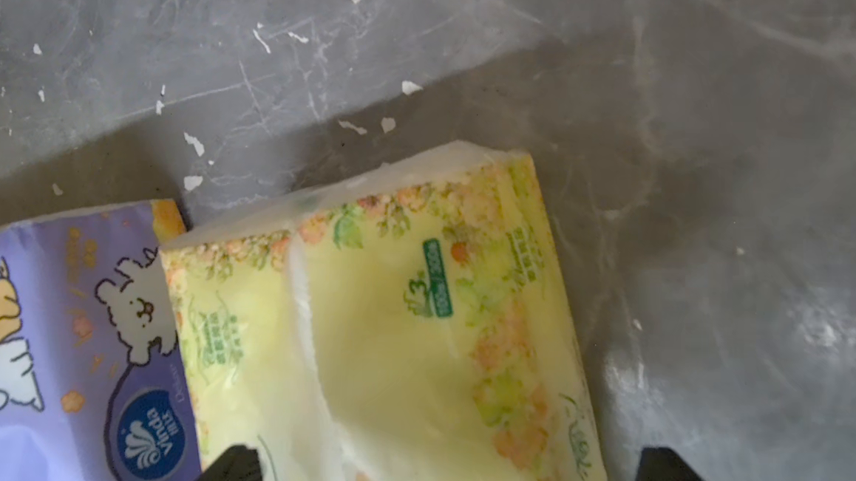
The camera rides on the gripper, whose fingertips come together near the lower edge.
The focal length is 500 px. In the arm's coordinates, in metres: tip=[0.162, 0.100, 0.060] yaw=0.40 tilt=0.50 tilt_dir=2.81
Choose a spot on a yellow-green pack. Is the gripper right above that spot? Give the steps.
Yellow-green pack: pixel (407, 357)
Spot straight below the gripper: (443, 473)
Error right in the picture: about -0.008 m
Error up in the picture: about 0.019 m
Picture right, in the arm's axes = (cos(yaw), sin(yaw)) = (cos(0.40), sin(0.40)) = (0.921, 0.389)
Picture up, in the arm's axes = (-sin(yaw), cos(yaw)) = (-0.389, 0.921)
Move = error right * picture right + error up * picture up = -0.008 * (0.921, 0.389) + 0.019 * (-0.389, 0.921) = (-0.015, 0.014) m
Target = tip + move = (0.162, 0.100) + (-0.015, 0.014) = (0.147, 0.114) m
Distance to move = sqrt((-0.015)^2 + 0.014^2) = 0.021 m
Lined up (within 0.02 m)? 0.021 >= 0.02, so no
